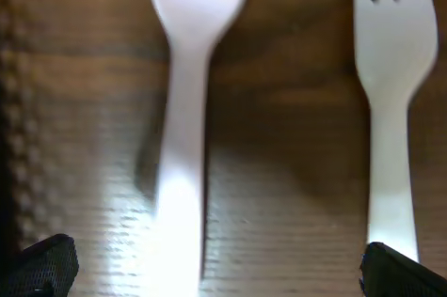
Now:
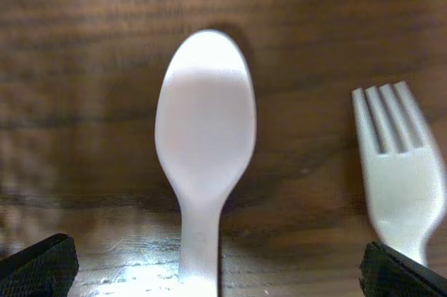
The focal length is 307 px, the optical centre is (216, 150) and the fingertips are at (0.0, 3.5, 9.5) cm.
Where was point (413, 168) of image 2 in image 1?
[405, 18]
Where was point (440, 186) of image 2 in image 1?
[430, 41]
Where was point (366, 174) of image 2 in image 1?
[355, 24]
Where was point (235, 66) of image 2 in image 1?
out of view
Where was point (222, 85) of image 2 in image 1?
out of view
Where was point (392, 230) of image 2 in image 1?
[379, 87]
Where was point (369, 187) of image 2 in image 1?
[357, 39]
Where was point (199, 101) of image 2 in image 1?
out of view
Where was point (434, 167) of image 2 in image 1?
[426, 20]
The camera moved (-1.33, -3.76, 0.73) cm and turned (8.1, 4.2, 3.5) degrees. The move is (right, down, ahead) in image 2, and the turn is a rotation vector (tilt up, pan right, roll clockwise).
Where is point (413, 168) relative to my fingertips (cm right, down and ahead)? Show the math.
Match in image 1: (405, 18)
Lens distortion: small
Without the rotation = (405, 18) rotated by (-8.1, -4.2, -3.5) degrees = (361, 61)
Disparity in y = 61 - 168 = -107 px
Pixels from centre = 61 - 150 = -89 px
Depth = (focal length * move down - pixels from centre * move ahead) / disparity = (307 * (-3.76) - (-89) * 0.73) / (-107) = (-1154.32 - (-64.97)) / (-107) = -1089.35 / (-107) = 10.2 cm
Right of the camera = (x - centre x) * depth / focal length = (413 - 216) * 10.2 / 307 = 6.5 cm
Down from the camera = (y - centre y) * depth / focal length = (168 - 150) * 10.2 / 307 = 0.6 cm
From the fingertips = (right, down, depth) - fingertips = (6.5, 0.6, 10.2) - (0.0, 3.5, 9.5) = (6.5, -2.9, 0.7) cm
Is that point where the fingertips would close? no
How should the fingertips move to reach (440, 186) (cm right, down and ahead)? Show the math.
Match in image 1: (430, 41)
Lens distortion: small
Without the rotation = (430, 41) rotated by (-8.1, -4.2, -3.5) degrees = (385, 81)
Disparity in y = 81 - 186 = -105 px
Pixels from centre = 81 - 150 = -69 px
Depth = (focal length * move down - pixels from centre * move ahead) / disparity = (307 * (-3.76) - (-69) * 0.73) / (-105) = (-1154.32 - (-50.37)) / (-105) = -1103.95 / (-105) = 10.5 cm
Right of the camera = (x - centre x) * depth / focal length = (440 - 216) * 10.5 / 307 = 7.7 cm
Down from the camera = (y - centre y) * depth / focal length = (186 - 150) * 10.5 / 307 = 1.2 cm
From the fingertips = (right, down, depth) - fingertips = (7.7, 1.2, 10.5) - (0.0, 3.5, 9.5) = (7.7, -2.3, 1.0) cm
Is that point where the fingertips would close? no
